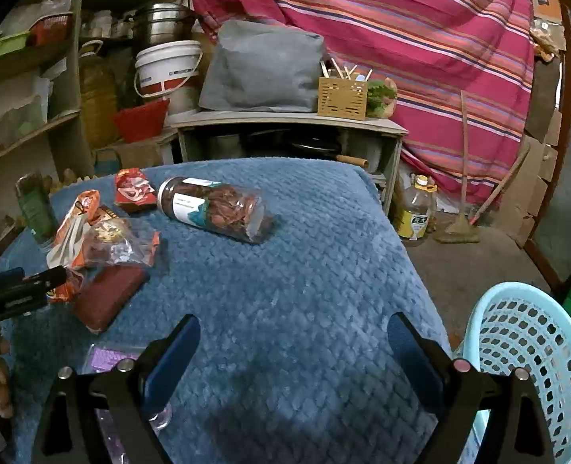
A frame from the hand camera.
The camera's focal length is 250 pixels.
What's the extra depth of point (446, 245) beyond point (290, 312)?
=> 878 millimetres
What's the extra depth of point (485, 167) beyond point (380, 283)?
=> 825 millimetres
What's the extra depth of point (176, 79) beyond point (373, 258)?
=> 540 millimetres
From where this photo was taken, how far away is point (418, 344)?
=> 76 millimetres
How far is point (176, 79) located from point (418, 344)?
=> 1083 millimetres
